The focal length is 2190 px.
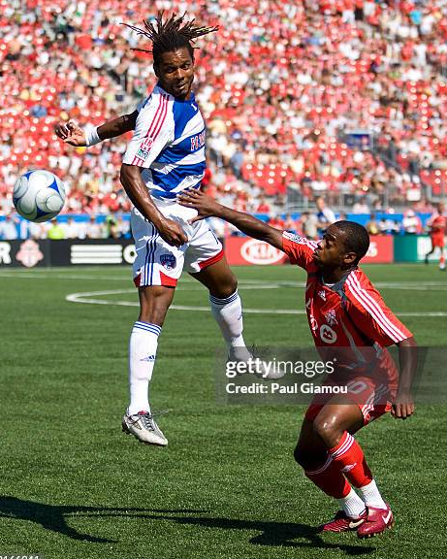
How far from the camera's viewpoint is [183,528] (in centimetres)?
1160

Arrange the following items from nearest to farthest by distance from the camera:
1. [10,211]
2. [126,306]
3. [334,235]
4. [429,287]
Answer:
[334,235], [126,306], [429,287], [10,211]

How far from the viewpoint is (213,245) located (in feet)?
49.0

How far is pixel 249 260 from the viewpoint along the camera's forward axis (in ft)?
245

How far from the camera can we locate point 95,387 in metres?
22.0

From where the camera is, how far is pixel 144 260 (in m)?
14.0

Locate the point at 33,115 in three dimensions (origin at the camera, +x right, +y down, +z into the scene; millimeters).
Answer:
(-6414, -5546, 73733)

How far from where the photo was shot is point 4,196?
2691 inches

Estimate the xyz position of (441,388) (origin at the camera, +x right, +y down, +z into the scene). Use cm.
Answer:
(218, 109, 2183)

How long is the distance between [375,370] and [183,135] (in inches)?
129

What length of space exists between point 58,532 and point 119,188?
61401mm

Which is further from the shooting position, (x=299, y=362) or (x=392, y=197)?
(x=392, y=197)

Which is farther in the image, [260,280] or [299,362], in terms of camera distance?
[260,280]

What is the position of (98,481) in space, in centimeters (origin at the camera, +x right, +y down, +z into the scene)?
(-79, 128, 1382)

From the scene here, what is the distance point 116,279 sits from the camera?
5840 centimetres

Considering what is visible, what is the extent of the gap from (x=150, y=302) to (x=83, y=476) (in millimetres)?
1281

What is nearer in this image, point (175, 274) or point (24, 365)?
point (175, 274)

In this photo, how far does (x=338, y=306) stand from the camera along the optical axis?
11009 mm

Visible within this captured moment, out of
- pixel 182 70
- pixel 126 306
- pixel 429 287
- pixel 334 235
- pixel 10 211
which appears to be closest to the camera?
pixel 334 235

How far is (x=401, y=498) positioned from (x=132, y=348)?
1862 mm

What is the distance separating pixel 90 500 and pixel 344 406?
2.35 m

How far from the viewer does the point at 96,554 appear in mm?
10563

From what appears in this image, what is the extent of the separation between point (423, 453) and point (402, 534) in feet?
14.0
